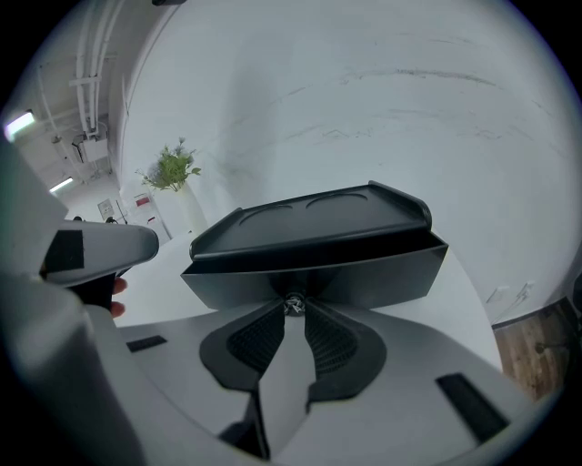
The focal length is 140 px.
(1) Need to know if the spot at (390, 148) is further from the camera than the spot at (274, 273).
Solution: Yes
(2) Is the spot at (173, 288) located more distant from the camera compared to the small metal knob at (294, 303)?
Solution: Yes
(3) So is the spot at (361, 236) further from the camera than 0.04m, would you say?
Solution: Yes
(4) Checking: how far is the spot at (267, 292) from my camera right now in metres? Digits only.
Solution: 0.114
(5) Does the spot at (329, 275) sit beyond the 0.067m mark from the camera?
Solution: Yes
(6) At what distance from the camera does the spot at (227, 126) appear in metres? Digits only.
Solution: 0.347
(7) How far off is the spot at (329, 275) from the small metal knob at (294, 303) in metres? Digits only.
Solution: 0.036
(8) Judging from the image, how far is the spot at (361, 236) from the spot at (267, 292) in metres? Digits only.
Solution: 0.090
